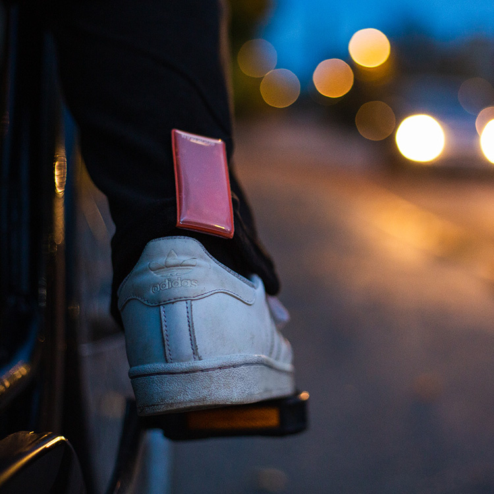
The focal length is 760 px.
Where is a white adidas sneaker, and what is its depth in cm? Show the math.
Pixel: (199, 331)
Endpoints: (134, 268), (268, 398)
Span in pixels = √((268 − 134)² + (398 − 268)²) = 187 px
Physical span ≈ 10.1 cm
Depth = focal length × physical span / span in pixels = 760 × 10.1 / 187 = 41.0 cm
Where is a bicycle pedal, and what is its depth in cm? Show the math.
Pixel: (236, 420)
Endpoints: (145, 427), (305, 413)
Span in pixels = √((305 − 145)² + (427 − 413)²) = 161 px
Physical span ≈ 9.7 cm
Depth = focal length × physical span / span in pixels = 760 × 9.7 / 161 = 45.8 cm
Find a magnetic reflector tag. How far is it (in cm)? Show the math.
Pixel: (201, 184)
Endpoints: (191, 134), (212, 234)
Span in pixels = √((212 − 191)² + (234 − 134)²) = 102 px
Physical span ≈ 5.8 cm
Depth = focal length × physical span / span in pixels = 760 × 5.8 / 102 = 43.2 cm
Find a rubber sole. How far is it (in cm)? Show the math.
Pixel: (209, 384)
Endpoints: (134, 390), (292, 376)
Span in pixels = √((292 − 134)² + (390 − 376)²) = 159 px
Physical span ≈ 8.4 cm
Depth = focal length × physical span / span in pixels = 760 × 8.4 / 159 = 40.2 cm
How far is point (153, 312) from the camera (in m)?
0.408
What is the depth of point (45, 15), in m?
0.465
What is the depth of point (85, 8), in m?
0.447
